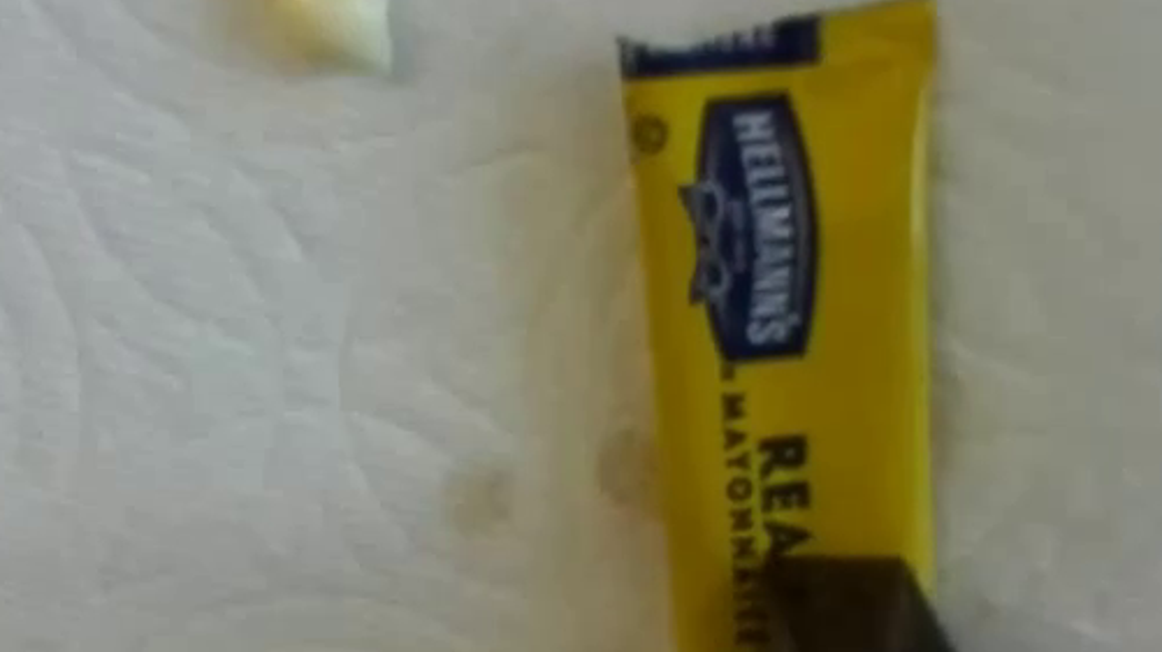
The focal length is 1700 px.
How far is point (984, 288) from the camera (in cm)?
16.4
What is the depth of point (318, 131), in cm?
16.3
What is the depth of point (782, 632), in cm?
15.1
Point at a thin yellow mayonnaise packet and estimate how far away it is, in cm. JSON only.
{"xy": [780, 110], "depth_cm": 15.4}
